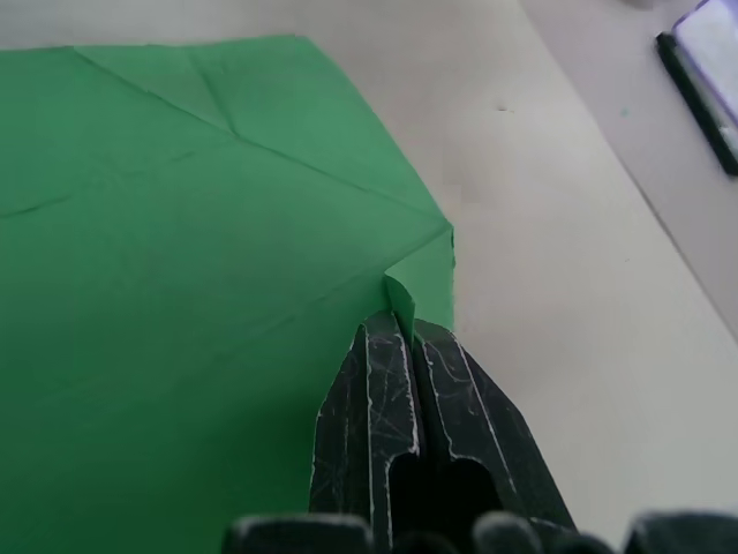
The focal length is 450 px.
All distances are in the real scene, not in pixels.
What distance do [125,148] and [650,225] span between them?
0.239m

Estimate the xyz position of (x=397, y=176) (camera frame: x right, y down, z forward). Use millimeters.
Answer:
(8, -31, 142)

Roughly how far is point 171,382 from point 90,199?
0.047 m

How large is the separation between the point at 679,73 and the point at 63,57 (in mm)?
362

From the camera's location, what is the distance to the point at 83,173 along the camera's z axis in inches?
4.11

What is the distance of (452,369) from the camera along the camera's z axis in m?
0.071

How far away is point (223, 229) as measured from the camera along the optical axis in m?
0.112

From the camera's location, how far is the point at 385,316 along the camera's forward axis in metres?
0.087

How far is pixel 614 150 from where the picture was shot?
0.246 metres

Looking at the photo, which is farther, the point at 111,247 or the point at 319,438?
the point at 111,247

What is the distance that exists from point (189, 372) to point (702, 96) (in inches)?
14.27

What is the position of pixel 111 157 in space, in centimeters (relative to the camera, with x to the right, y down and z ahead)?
(-6.3, -2.8, 10.9)

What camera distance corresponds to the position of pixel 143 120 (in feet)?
0.381

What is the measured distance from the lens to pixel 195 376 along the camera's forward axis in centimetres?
9.4

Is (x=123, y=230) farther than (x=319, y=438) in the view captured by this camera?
Yes

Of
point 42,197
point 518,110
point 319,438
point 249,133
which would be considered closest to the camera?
point 319,438

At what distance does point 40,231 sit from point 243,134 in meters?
0.055

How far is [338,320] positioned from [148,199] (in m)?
0.054

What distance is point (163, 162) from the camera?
0.114m

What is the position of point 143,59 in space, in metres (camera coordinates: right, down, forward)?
(-0.063, -0.060, 0.125)

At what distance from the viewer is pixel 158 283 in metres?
0.101

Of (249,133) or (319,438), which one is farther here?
(249,133)

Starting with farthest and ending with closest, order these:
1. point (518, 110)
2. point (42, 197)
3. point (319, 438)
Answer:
point (518, 110), point (42, 197), point (319, 438)
